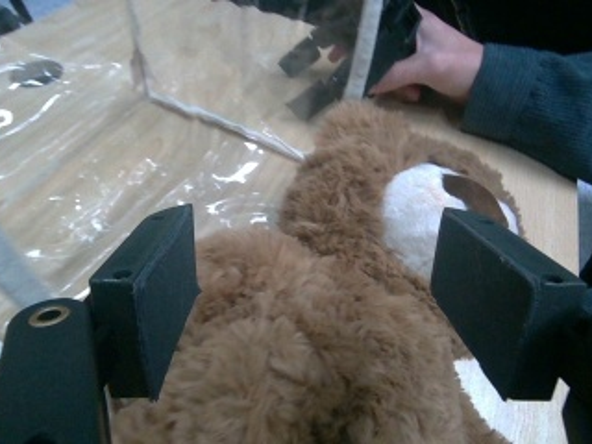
Operator: The surface at (435,372) to the surface at (452,121), how far? Answer in a sentence.
Robot: A straight line from the surface at (435,372) to the surface at (452,121) would be 313 mm long.
Operator: Give the depth of the surface at (465,378) relative to the camera. Answer in a sentence.
Robot: From the lens, the surface at (465,378) is about 241 mm away.
Operator: distance camera the surface at (285,237)
Answer in a sentence.
Robot: The distance between the lens and the surface at (285,237) is 187 mm.
